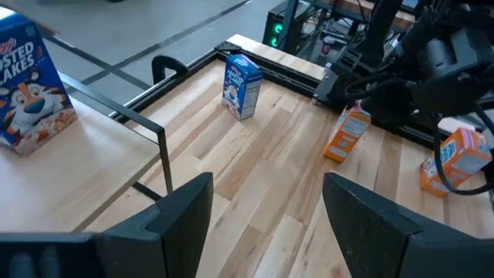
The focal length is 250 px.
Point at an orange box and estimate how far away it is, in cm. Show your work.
Position in the image: (353, 120)
Edges: (336, 124), (357, 139)
Apparent size = sqrt((357 - 336)^2 + (139 - 124)^2) = 26 px
True size: about 4.7 cm
Distance from the camera = focal length * true size / apparent size = 250 * 4.7 / 26 = 45.2 cm
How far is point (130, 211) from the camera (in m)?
0.39
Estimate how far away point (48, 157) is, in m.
0.27
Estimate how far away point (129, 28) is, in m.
2.62
